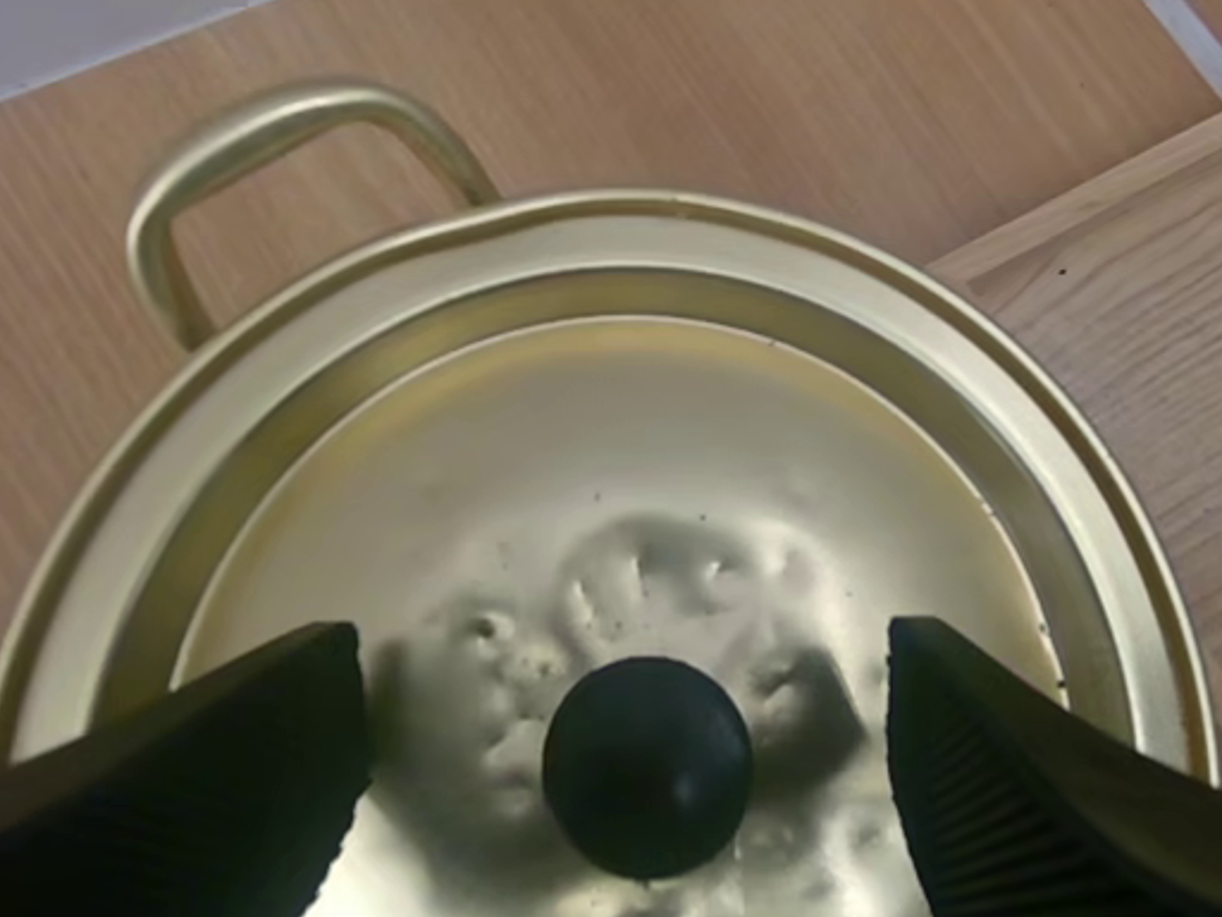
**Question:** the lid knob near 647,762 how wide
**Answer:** 1.0 inches

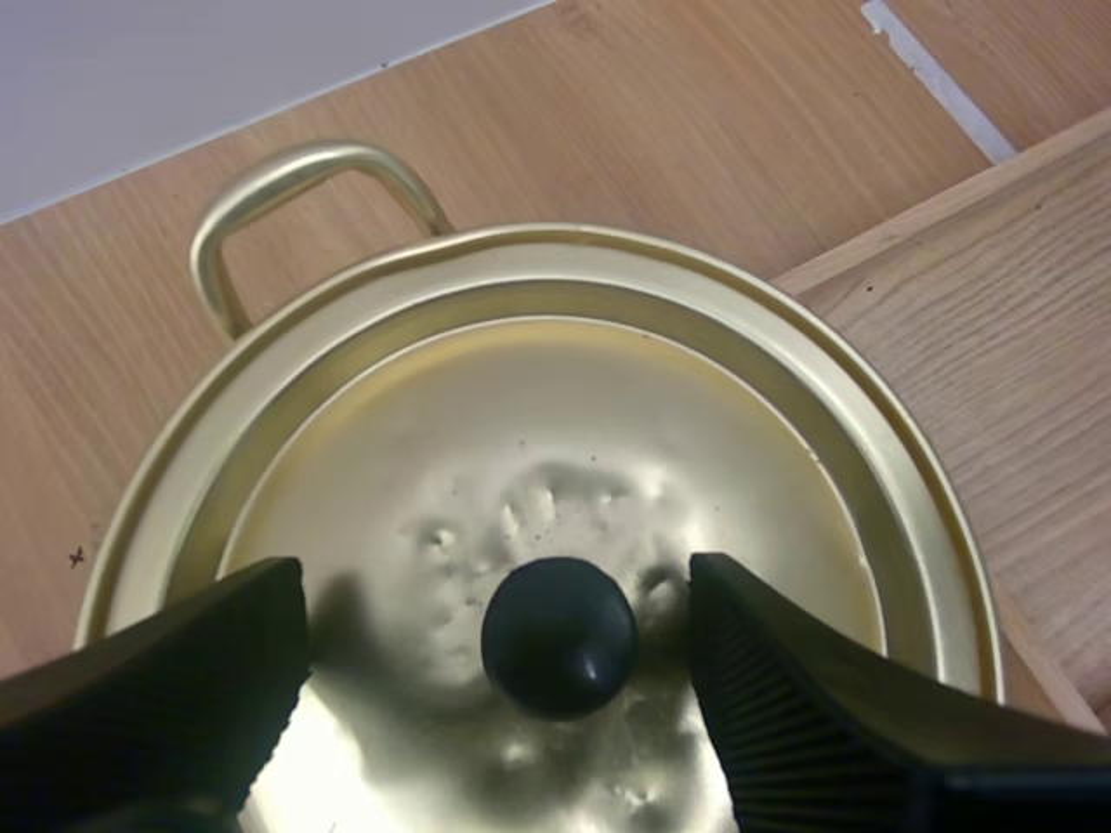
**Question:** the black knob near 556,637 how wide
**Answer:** 1.0 inches

